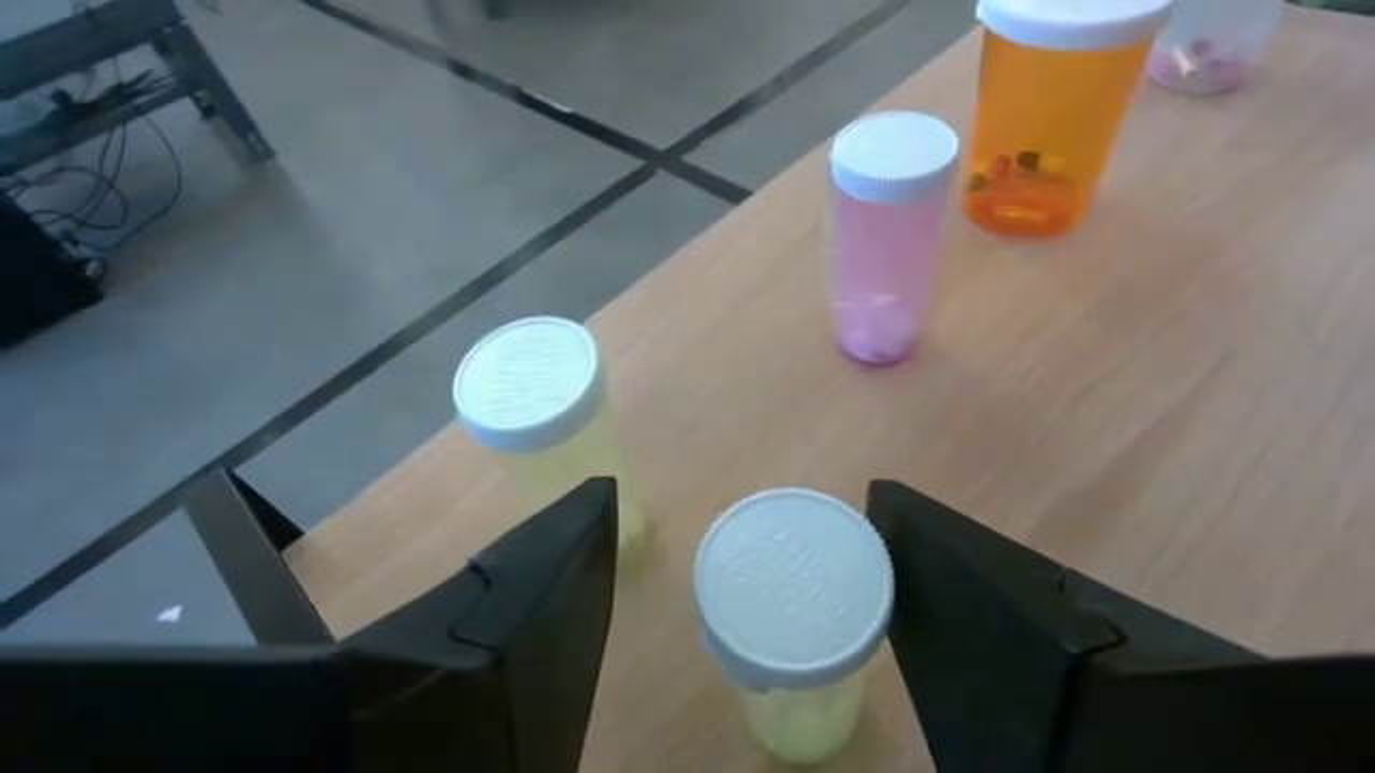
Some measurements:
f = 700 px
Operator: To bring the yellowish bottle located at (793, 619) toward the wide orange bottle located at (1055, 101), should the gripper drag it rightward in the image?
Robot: Yes.
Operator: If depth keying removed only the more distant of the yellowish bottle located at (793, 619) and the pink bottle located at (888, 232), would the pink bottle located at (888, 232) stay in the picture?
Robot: No.
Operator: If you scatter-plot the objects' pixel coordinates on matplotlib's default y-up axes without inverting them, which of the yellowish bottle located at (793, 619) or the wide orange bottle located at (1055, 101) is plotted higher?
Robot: The yellowish bottle.
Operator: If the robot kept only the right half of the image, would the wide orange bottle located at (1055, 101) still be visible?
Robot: Yes.
